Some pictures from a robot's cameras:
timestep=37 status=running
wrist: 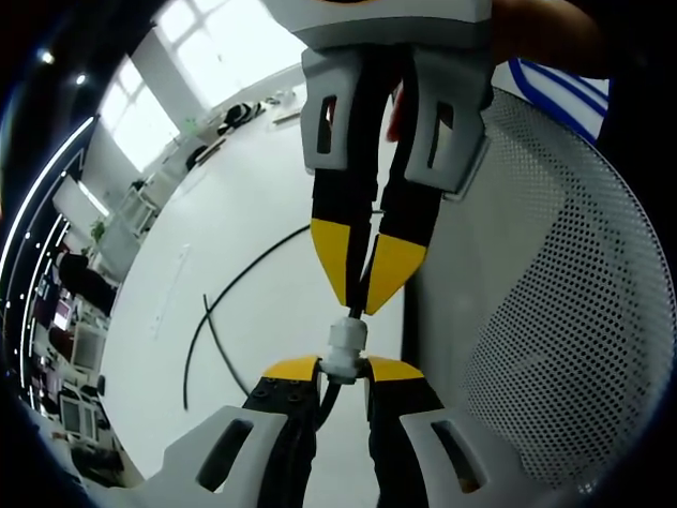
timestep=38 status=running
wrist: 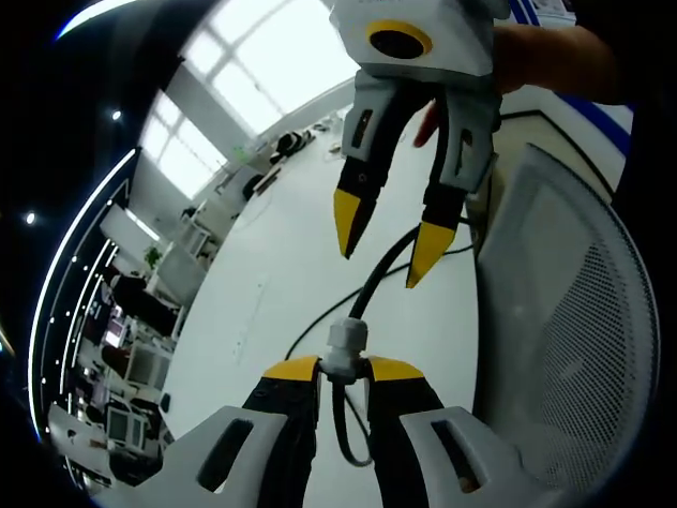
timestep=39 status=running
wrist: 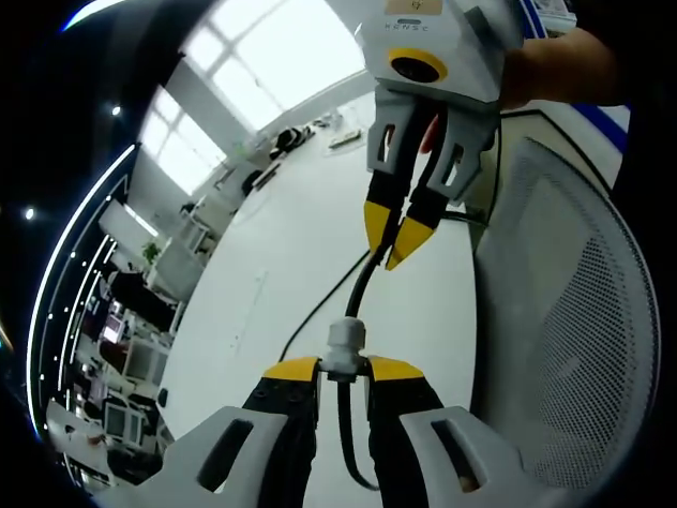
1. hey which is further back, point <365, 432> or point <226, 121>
point <226, 121>
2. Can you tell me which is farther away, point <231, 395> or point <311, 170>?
point <311, 170>
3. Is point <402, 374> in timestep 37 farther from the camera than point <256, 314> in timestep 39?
no
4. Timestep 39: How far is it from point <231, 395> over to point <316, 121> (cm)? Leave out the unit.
160.3
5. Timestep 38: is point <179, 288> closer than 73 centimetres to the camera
no
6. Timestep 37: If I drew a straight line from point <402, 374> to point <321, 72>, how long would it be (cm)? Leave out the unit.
13.3
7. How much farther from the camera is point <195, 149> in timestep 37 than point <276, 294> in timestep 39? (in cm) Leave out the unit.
62.7
